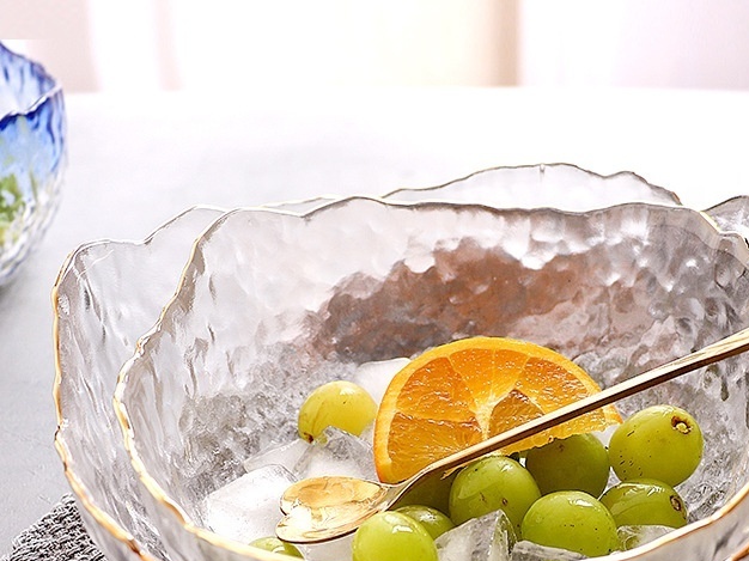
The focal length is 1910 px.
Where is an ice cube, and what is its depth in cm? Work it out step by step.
Pixel: (248, 504)
Edge pixels: (211, 530), (291, 473)
Size in the image = sqrt((291 - 211)^2 + (530 - 473)^2) = 98 px
Physical size: about 2.8 cm
Distance = focal length * physical size / size in the image = 1910 * 2.8 / 98 = 54.6 cm
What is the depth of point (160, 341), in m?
0.556
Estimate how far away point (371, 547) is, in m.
0.488
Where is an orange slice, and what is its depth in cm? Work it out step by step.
Pixel: (475, 401)
Edge pixels: (377, 425), (588, 374)
Size in the image = sqrt((588 - 377)^2 + (425 - 374)^2) = 217 px
Physical size: about 6.3 cm
Distance = focal length * physical size / size in the image = 1910 * 6.3 / 217 = 55.5 cm
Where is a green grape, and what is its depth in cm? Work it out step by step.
Pixel: (571, 524)
Edge pixels: (525, 514), (617, 534)
Size in the image = sqrt((617 - 525)^2 + (534 - 514)^2) = 94 px
Physical size: about 2.5 cm
Distance = focal length * physical size / size in the image = 1910 * 2.5 / 94 = 50.8 cm
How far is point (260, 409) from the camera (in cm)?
59.9
